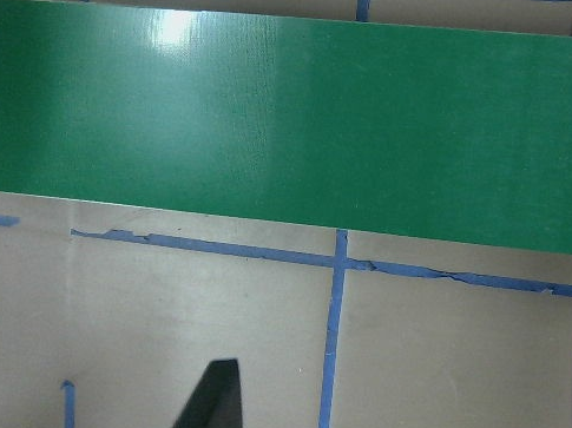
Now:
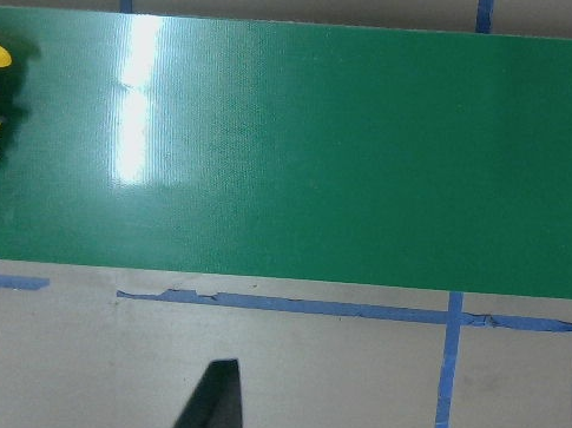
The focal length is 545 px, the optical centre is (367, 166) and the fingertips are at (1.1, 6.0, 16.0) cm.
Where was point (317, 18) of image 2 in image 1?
[230, 10]
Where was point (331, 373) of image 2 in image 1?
[239, 305]
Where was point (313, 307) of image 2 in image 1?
[224, 248]
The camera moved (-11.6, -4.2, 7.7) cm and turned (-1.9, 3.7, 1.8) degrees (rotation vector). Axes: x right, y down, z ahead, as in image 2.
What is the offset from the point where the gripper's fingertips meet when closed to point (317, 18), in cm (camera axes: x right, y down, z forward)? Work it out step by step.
Match in image 1: (230, 10)
Lens distortion: small
With the camera's turn undone = (230, 10) rotated by (1.9, -3.7, -1.8) degrees = (185, -8)
Parallax in x = 185 − 317 = -132 px
Pixels from centre = 185 − 367 = -182 px
Depth = (focal length × move right − pixels from centre × move ahead) ÷ parallax = (545 × (-11.6) − (-182) × 7.7) ÷ (-132) = (-6322 − (-1401.4)) ÷ (-132) = -4920.6 ÷ (-132) = 37.3 cm
Right of the camera = (x − centre x) × depth ÷ focal length = (317 − 367) × 37.3 ÷ 545 = -3.4 cm
Down from the camera = (y − centre y) × depth ÷ focal length = (18 − 166) × 37.3 ÷ 545 = -10.1 cm
Offset = (right, down, depth) − fingertips = (-3.4, -10.1, 37.3) − (1.1, 6.0, 16.0) = (-4.5, -16.1, 21.3) cm
Between the fingers? no
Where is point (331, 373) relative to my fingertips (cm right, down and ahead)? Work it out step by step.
Match in image 1: (239, 305)
Lens distortion: small
With the camera's turn undone = (239, 305) rotated by (1.9, -3.7, -1.8) degrees = (207, 293)
Parallax in x = 207 − 331 = -124 px
Pixels from centre = 207 − 367 = -160 px
Depth = (focal length × move right − pixels from centre × move ahead) ÷ parallax = (545 × (-11.6) − (-160) × 7.7) ÷ (-124) = (-6322 − (-1232)) ÷ (-124) = -5090 ÷ (-124) = 41.0 cm
Right of the camera = (x − centre x) × depth ÷ focal length = (331 − 367) × 41.0 ÷ 545 = -2.7 cm
Down from the camera = (y − centre y) × depth ÷ focal length = (373 − 166) × 41.0 ÷ 545 = 15.6 cm
Offset = (right, down, depth) − fingertips = (-2.7, 15.6, 41.0) − (1.1, 6.0, 16.0) = (-3.8, 9.6, 25.0) cm
Between the fingers? no
